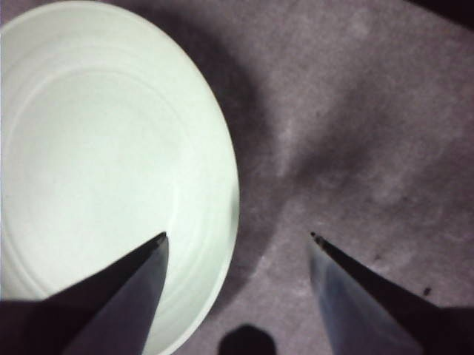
1. The pale green plate @ x=95, y=163 sits on which side of the fingers, left or right?
left
2. Forward gap along the tool axis between gripper tips and the pale green plate @ x=95, y=163?
0.076 m
3. Report the pale green plate @ x=95, y=163's offset above or below the gripper's aim line in the gripper frame.
up by 0.007 m
